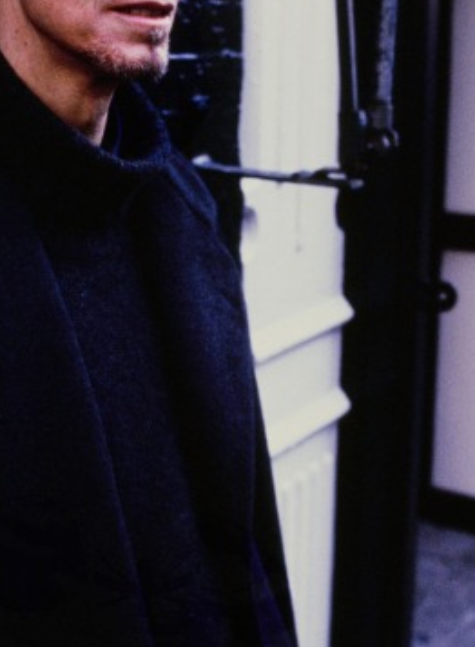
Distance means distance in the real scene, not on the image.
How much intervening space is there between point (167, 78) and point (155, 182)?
502 millimetres

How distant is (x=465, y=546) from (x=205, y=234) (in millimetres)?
3064

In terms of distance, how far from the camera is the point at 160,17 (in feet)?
3.58

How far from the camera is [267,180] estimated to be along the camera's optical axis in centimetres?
193

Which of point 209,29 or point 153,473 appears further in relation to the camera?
point 209,29

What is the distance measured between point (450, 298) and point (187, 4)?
0.72 m

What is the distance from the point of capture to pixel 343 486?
240 cm

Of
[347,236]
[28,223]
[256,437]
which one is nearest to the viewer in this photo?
[28,223]

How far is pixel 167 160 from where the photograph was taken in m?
1.24

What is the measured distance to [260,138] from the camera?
201 centimetres

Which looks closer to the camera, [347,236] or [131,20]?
[131,20]

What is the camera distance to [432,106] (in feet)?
6.56

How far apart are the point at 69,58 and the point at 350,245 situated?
4.08 ft

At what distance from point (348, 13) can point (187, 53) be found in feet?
0.95

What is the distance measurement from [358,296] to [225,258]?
0.97 metres

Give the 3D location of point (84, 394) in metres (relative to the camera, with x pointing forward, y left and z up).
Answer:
(1.05, 0.15, -0.07)

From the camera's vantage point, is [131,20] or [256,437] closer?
[131,20]

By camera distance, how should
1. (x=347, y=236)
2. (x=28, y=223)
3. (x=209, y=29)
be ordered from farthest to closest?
(x=347, y=236)
(x=209, y=29)
(x=28, y=223)

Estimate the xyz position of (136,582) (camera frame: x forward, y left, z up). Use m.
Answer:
(1.10, 0.10, -0.26)

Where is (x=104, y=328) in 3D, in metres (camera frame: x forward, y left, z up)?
(1.18, 0.14, -0.01)

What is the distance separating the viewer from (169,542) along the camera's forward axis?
1186 millimetres

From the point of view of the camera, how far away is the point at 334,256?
229 centimetres

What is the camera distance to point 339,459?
240 cm
